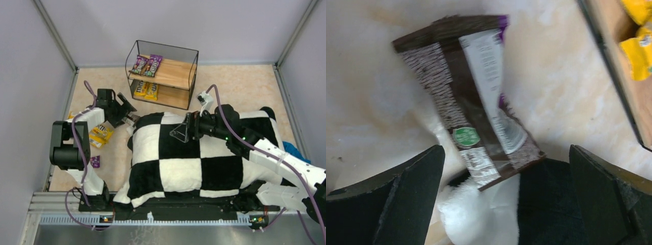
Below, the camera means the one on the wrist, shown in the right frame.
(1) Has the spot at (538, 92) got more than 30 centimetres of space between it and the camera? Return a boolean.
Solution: false
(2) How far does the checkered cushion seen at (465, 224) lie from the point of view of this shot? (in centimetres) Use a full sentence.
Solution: The camera sees the checkered cushion seen at (465, 224) at a depth of 17.9 centimetres.
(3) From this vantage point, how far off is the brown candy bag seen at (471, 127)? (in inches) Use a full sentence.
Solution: The brown candy bag seen at (471, 127) has a depth from the camera of 5.4 inches.
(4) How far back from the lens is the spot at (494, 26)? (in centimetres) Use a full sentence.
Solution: The z-distance from the camera to the spot at (494, 26) is 12.0 centimetres.
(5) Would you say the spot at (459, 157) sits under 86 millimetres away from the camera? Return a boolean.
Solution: false
